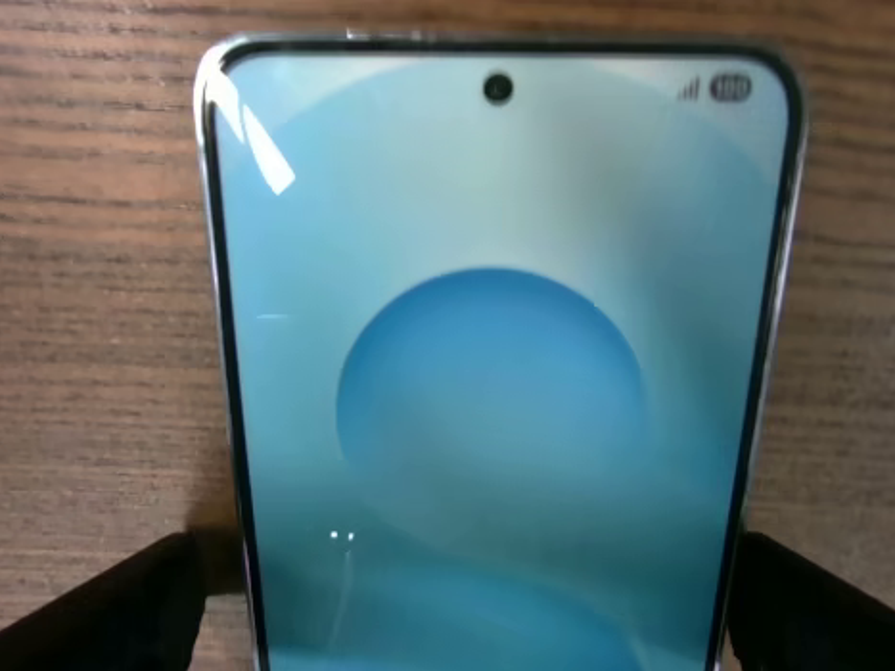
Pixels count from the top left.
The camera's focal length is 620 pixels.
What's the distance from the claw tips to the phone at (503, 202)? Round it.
roughly 6 cm
